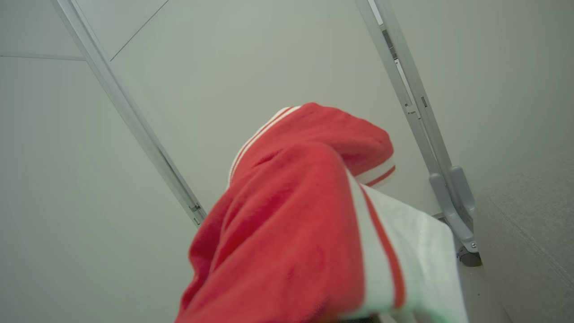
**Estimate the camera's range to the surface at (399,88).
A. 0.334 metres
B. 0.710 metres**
B.

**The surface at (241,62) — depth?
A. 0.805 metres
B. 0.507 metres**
A.

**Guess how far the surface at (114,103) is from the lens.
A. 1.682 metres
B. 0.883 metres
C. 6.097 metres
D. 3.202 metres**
B.

